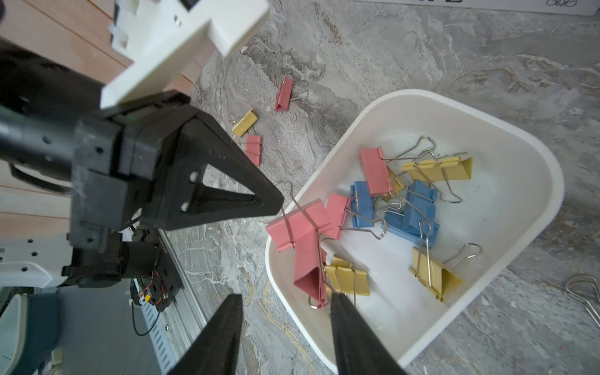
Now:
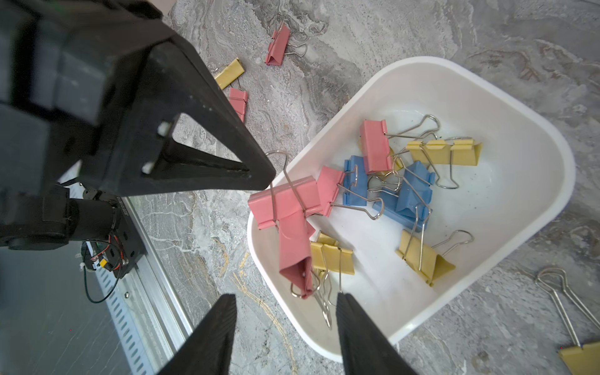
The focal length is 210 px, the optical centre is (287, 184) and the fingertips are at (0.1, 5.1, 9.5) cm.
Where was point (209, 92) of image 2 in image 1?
[223, 145]
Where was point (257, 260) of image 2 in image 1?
[273, 280]
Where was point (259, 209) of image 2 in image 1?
[276, 233]
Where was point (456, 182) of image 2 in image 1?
[459, 196]
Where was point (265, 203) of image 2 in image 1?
[280, 227]
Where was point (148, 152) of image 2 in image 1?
[184, 195]
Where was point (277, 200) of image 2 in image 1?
[291, 224]
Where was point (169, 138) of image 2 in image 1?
[199, 183]
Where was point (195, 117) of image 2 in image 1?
[215, 165]
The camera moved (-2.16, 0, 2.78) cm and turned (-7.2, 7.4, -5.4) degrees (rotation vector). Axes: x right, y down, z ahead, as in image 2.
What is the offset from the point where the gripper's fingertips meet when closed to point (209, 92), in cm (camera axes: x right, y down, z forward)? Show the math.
Same point in image 1: (223, 145)
Lens distortion: small, but non-square pixels can throw off triangulation
Depth ≈ 8.5 cm
Right of the camera ≈ -3.2 cm
Down from the camera ≈ -3.5 cm
Offset = (right, down, depth) − fingertips = (-3.2, -3.5, 8.5) − (0.1, 5.1, 9.5) = (-3.3, -8.6, -1.0) cm
Is that point where the fingertips would close? no
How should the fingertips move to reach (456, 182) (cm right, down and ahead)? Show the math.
Same point in image 1: (459, 196)
Lens distortion: small
Without the rotation = (459, 196) rotated by (7.2, -7.4, 5.4) degrees = (417, 183)
Disparity in x = 417 − 456 = -39 px
Pixels from centre = 417 − 287 = 130 px
Depth = (focal length × move right − pixels from centre × move ahead) / disparity = (210 × (-2.16) − 130 × 2.78) / (-39) = (-453.6 − 361.4) / (-39) = -815 / (-39) = 20.9 cm
Right of the camera = (x − centre x) × depth / focal length = (456 − 287) × 20.9 / 210 = 16.8 cm
Down from the camera = (y − centre y) × depth / focal length = (182 − 184) × 20.9 / 210 = -0.2 cm
Offset = (right, down, depth) − fingertips = (16.8, -0.2, 20.9) − (0.1, 5.1, 9.5) = (16.7, -5.3, 11.4) cm
Is that point where the fingertips would close? no
